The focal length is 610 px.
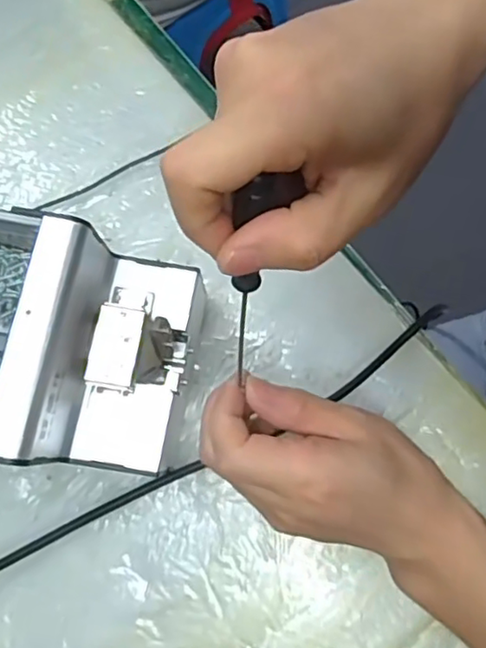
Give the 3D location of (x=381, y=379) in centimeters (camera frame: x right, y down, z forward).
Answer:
(10.1, 3.8, 44.4)

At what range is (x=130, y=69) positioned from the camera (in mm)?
494

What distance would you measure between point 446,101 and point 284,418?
6.46 inches

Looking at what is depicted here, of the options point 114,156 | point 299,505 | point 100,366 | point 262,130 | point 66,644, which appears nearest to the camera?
point 262,130

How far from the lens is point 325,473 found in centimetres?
28.1

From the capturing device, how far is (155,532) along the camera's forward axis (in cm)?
42.9

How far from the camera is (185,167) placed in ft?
0.592

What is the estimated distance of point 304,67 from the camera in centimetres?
17.1

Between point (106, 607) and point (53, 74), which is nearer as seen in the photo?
point (106, 607)

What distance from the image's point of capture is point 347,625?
0.424 m

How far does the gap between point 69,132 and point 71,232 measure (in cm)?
20.5

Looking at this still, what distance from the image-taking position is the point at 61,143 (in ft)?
1.602

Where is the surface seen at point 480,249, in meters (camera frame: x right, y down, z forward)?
(0.486, -0.153, 1.209)

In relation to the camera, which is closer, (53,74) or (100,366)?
(100,366)

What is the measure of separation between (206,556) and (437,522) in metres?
0.180

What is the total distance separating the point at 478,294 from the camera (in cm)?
122.0

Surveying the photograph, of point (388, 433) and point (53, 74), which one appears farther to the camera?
point (53, 74)

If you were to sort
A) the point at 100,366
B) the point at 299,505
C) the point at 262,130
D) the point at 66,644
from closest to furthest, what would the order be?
the point at 262,130, the point at 299,505, the point at 100,366, the point at 66,644

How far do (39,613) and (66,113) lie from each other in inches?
14.26

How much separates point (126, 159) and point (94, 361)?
0.654ft

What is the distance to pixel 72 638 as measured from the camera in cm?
41.9

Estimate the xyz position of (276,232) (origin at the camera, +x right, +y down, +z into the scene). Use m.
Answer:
(0.011, -0.030, 0.196)
